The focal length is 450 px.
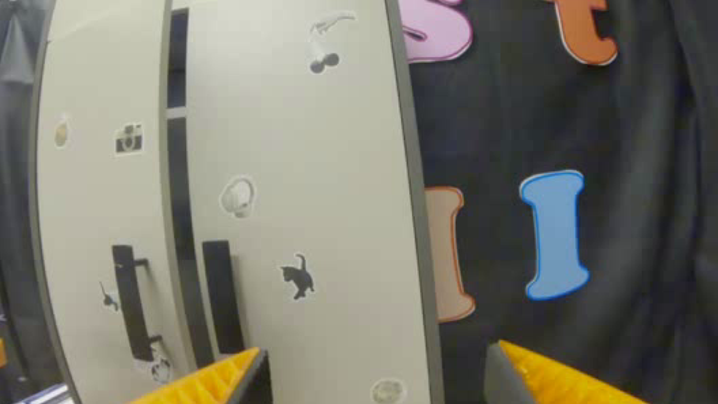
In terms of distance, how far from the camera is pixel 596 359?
34.91 inches

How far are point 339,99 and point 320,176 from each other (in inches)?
4.13

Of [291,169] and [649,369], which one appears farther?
[649,369]

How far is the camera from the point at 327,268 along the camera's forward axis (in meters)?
0.495

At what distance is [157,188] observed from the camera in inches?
19.33

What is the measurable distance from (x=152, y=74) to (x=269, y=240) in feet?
0.936

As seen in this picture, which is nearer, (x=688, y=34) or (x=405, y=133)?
(x=405, y=133)

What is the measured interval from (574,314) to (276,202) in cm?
75.9

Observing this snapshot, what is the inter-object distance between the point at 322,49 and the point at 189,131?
20.0cm

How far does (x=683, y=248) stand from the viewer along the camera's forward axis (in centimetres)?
86.2

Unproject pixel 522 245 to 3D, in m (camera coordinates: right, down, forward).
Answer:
(0.345, 0.108, 0.871)

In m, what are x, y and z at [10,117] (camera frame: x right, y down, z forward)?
(-0.825, -0.204, 0.768)

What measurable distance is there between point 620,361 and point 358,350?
810 millimetres

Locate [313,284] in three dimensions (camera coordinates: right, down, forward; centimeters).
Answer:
(-5.3, 10.9, 49.4)

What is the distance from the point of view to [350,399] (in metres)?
0.491

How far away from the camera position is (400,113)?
49.9cm

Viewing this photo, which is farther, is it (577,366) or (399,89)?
(577,366)

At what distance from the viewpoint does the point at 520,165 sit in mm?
868

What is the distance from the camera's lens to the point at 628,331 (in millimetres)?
883

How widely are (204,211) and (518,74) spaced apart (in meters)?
0.724

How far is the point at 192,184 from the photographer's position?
0.499 m
